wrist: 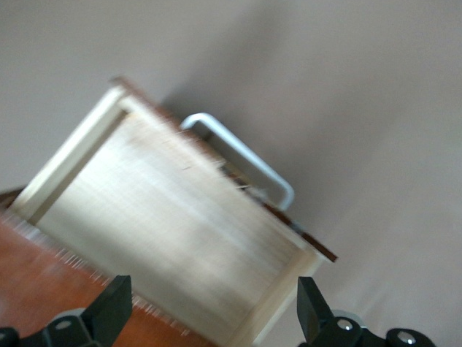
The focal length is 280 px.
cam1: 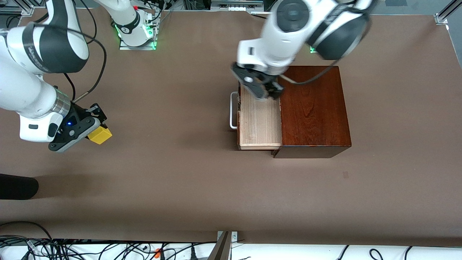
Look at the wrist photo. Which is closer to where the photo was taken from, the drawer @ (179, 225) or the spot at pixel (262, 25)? drawer @ (179, 225)
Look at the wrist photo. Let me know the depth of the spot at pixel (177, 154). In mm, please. 364
